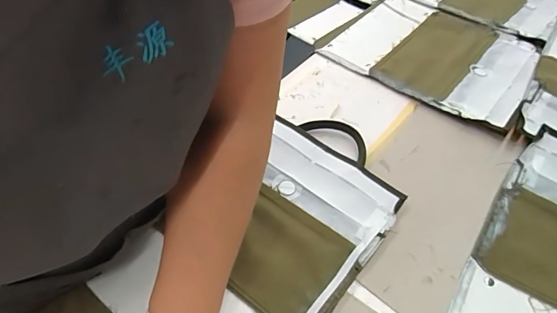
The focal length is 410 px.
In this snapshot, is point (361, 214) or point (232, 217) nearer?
point (232, 217)

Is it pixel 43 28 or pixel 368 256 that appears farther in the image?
pixel 368 256

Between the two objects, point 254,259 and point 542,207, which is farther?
point 542,207

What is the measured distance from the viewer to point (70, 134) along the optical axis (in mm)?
213

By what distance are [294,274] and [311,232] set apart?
0.054 m

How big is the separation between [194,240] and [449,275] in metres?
0.281

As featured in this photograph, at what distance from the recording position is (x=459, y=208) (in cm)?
48.0

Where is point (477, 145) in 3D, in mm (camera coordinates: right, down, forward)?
(272, -15, 558)

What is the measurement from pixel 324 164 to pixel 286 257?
0.134 metres

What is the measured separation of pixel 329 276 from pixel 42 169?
0.299m

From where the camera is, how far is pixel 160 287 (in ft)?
1.094

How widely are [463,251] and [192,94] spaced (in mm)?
354

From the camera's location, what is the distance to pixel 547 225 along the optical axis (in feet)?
1.542

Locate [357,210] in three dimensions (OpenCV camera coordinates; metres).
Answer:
(0.091, 0.063, 0.466)

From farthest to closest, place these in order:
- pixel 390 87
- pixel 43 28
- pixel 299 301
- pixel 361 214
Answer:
pixel 390 87 > pixel 361 214 > pixel 299 301 > pixel 43 28

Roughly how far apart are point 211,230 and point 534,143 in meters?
0.431

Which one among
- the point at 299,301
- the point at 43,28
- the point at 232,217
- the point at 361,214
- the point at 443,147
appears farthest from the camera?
the point at 443,147

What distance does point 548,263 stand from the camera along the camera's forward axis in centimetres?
44.1

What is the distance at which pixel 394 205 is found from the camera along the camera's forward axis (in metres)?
0.476

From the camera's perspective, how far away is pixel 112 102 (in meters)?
0.215

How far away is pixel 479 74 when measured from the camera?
0.651 m

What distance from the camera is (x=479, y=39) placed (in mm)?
721

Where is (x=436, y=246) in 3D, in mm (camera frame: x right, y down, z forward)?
(174, 100, 447)
